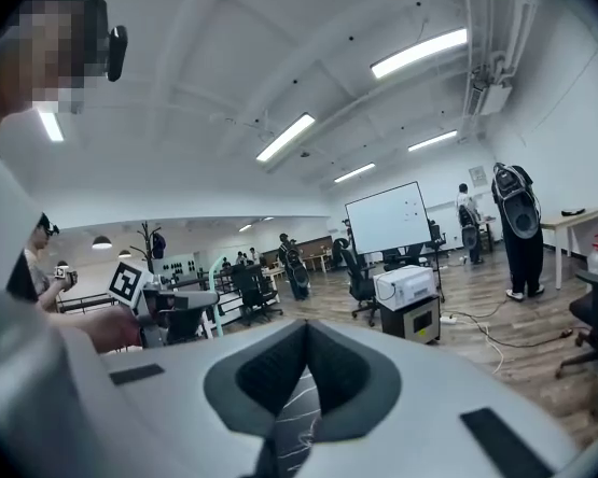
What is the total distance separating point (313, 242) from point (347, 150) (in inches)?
116.97

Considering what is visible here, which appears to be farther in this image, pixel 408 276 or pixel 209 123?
pixel 209 123

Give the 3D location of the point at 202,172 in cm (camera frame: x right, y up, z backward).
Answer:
(-212.6, 143.7, -311.9)

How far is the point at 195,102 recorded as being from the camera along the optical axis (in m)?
1.984

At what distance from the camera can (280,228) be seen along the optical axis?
17.618ft

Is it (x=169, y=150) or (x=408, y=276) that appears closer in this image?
(x=408, y=276)

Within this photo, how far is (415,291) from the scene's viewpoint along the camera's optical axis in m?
1.081

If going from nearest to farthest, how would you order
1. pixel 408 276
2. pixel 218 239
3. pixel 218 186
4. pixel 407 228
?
pixel 408 276, pixel 407 228, pixel 218 186, pixel 218 239

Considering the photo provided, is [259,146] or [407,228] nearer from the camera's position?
[407,228]

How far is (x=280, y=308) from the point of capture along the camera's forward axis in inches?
132.21

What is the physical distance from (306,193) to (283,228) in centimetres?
137.9

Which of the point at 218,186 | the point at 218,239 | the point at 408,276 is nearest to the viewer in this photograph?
the point at 408,276

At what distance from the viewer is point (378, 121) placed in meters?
2.931

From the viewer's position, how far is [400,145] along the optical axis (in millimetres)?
3631

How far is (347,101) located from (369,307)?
11.936 ft

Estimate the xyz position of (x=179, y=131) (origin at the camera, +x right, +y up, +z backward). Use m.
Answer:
(-2.348, 2.070, -2.418)

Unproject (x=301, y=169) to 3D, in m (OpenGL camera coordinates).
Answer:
(0.054, 2.062, -4.579)

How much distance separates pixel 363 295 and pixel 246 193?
3.327 meters

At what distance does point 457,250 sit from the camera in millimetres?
3635

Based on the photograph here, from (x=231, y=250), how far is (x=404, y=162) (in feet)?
20.370

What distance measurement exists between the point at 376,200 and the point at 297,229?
3.143 meters

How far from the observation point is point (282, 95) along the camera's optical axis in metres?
2.207

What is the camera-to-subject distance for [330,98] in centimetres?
238.3
